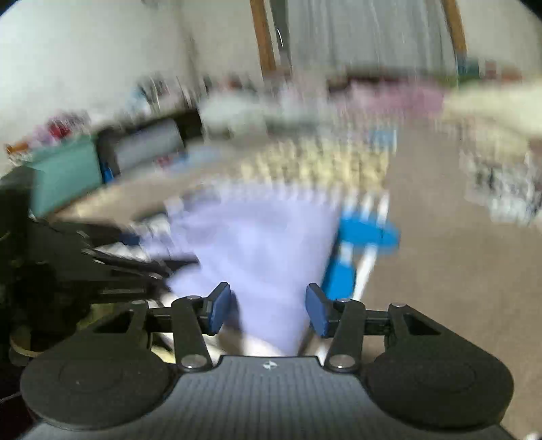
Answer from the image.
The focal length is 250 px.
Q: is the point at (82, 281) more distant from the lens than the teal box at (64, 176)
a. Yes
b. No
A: b
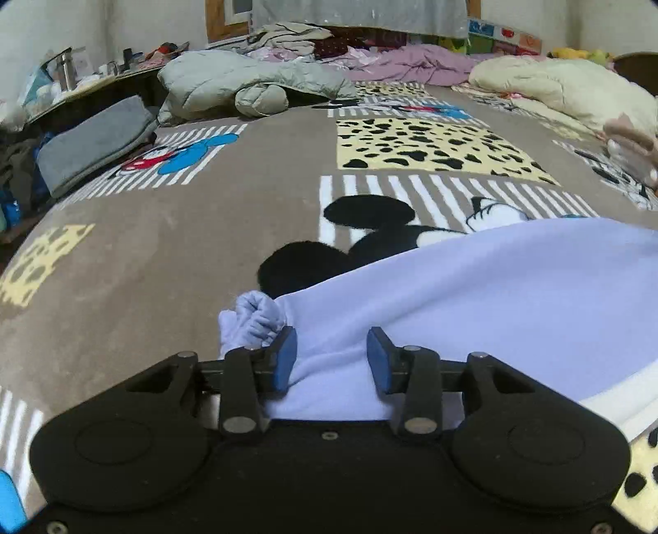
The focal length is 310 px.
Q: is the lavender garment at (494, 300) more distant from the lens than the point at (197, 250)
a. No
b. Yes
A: a
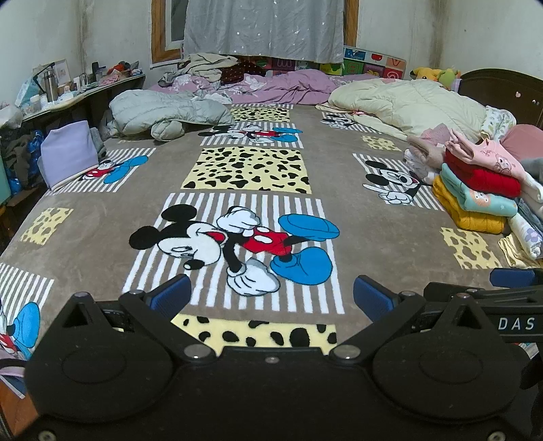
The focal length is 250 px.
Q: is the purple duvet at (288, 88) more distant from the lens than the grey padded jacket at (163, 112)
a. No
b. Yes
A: b
